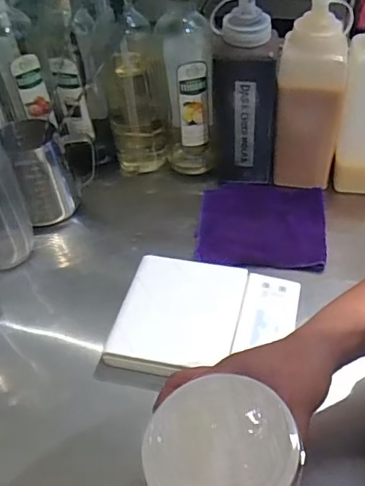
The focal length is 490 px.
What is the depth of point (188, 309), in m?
0.497
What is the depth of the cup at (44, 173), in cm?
62.9
